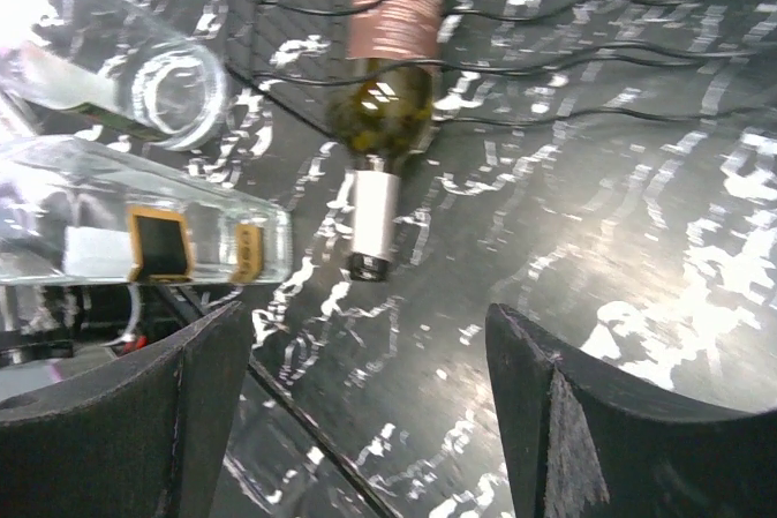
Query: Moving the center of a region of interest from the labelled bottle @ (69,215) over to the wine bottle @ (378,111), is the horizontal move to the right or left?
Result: Right
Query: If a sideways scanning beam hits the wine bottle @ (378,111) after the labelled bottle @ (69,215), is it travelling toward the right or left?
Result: Right
